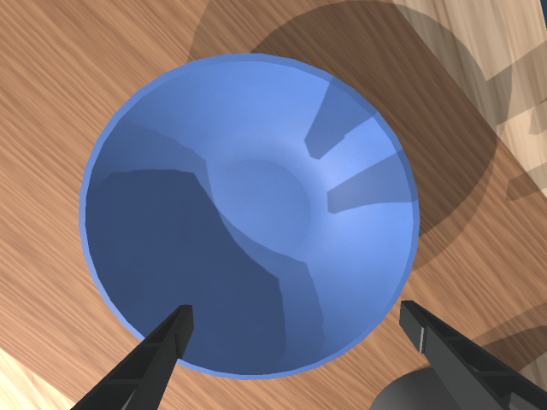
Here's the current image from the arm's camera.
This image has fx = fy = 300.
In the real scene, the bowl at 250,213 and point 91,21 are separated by 130 mm, point to point.
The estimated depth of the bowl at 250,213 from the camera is 173 mm.
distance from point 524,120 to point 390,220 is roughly 101 mm
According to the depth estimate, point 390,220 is 147 mm from the camera.
